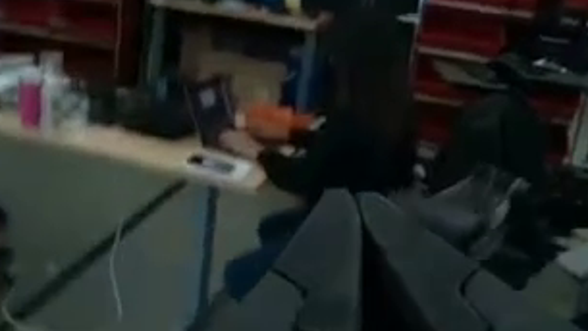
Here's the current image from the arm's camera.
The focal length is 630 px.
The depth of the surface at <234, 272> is 221 cm.
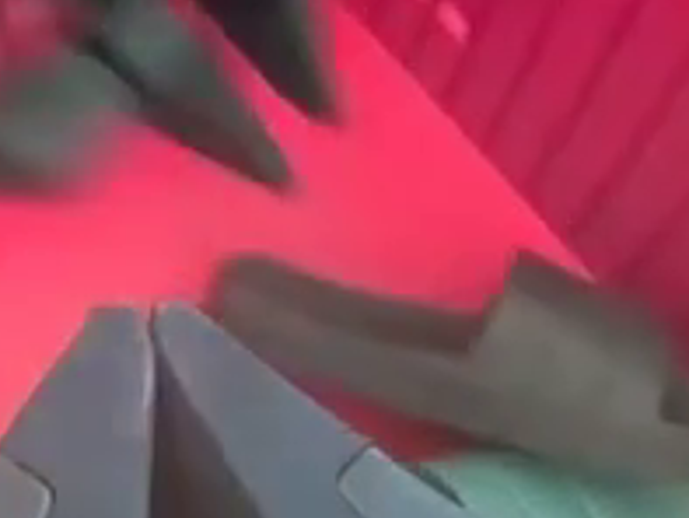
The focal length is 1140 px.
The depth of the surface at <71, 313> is 55 cm.
